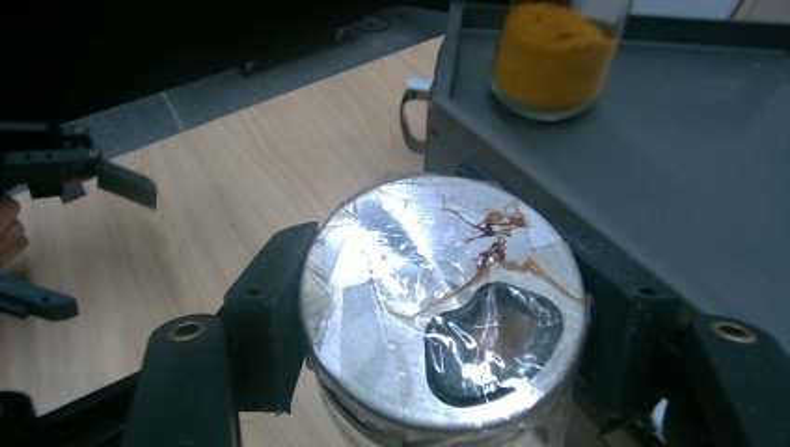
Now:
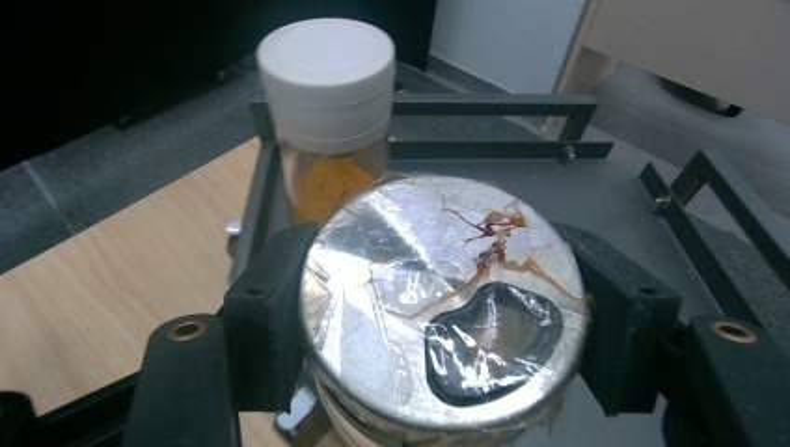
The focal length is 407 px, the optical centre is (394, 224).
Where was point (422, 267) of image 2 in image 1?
moved
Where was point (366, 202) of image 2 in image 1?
moved
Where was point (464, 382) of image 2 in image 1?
moved
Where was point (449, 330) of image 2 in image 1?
moved
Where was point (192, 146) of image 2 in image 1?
hidden
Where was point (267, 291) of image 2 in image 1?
on the gripper
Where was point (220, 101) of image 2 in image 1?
[329, 59]
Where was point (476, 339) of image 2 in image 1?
moved
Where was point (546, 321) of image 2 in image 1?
moved
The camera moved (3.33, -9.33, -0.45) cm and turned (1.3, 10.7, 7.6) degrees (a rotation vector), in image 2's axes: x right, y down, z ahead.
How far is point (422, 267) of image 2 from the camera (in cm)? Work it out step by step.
In image 1: it moved, so can't triangulate
Depth by eye ≈ 8.1 cm
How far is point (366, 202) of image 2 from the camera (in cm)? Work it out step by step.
In image 1: it moved, so can't triangulate
Depth by eye ≈ 9.2 cm
